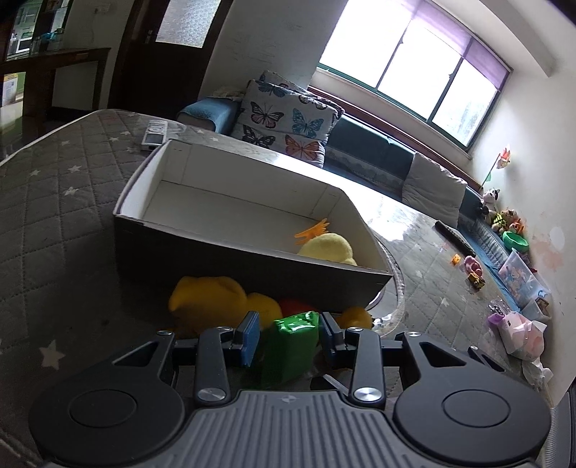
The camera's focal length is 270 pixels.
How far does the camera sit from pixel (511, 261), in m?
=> Maybe 1.54 m.
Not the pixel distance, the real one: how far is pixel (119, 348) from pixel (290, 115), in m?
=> About 1.63 m, straight-line.
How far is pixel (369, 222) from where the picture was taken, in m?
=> Depth: 0.53 m.
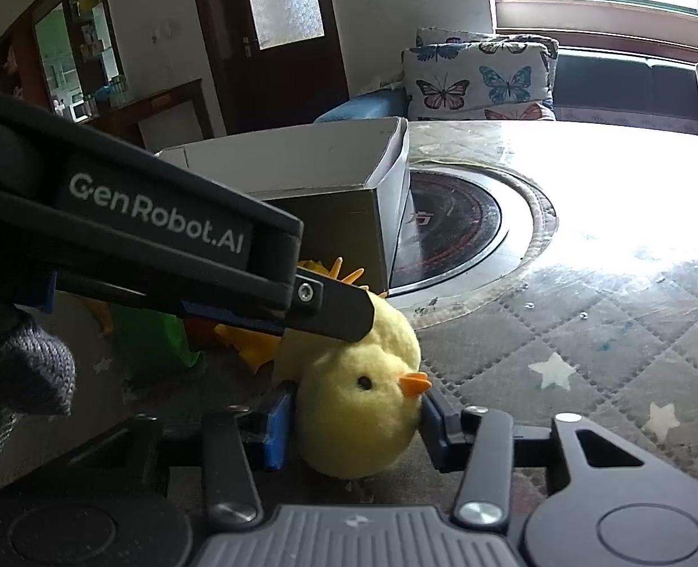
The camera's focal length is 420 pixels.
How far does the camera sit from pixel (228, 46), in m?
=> Maybe 2.25 m.
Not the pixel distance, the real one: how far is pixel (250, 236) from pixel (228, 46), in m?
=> About 2.73 m, straight-line.
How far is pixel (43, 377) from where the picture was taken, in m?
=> Depth: 0.08 m.
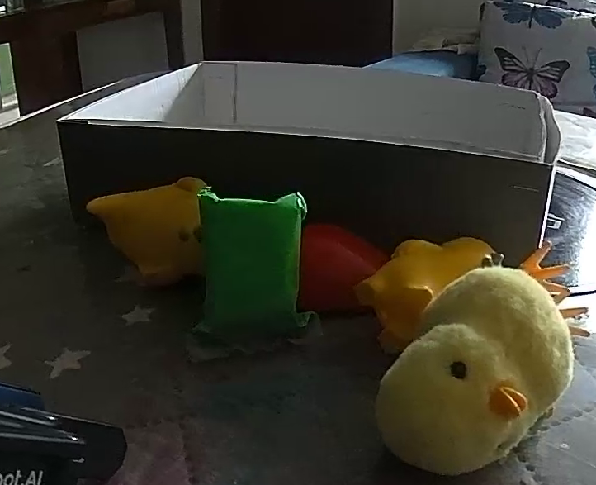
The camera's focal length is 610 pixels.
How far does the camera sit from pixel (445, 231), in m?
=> Maybe 0.30 m.
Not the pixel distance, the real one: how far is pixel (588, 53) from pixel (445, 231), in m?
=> About 1.53 m, straight-line.
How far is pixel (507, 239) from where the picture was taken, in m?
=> Depth: 0.29 m.
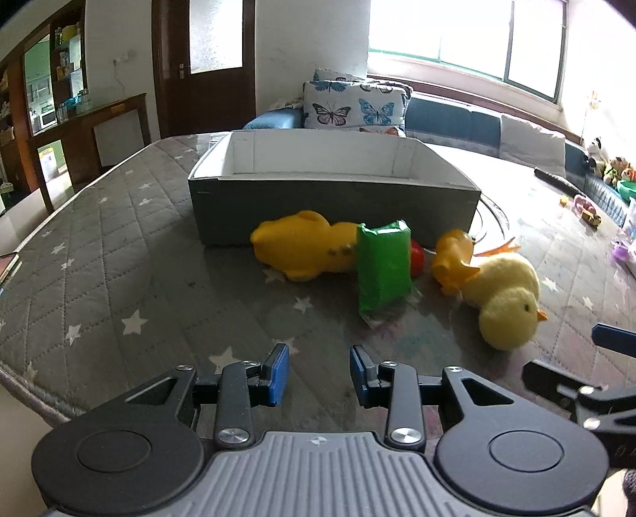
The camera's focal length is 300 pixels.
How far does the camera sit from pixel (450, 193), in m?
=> Maybe 0.25 m.
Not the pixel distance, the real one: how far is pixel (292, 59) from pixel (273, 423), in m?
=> About 2.15 m, straight-line.
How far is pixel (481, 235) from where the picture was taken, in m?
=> Depth: 0.32 m.
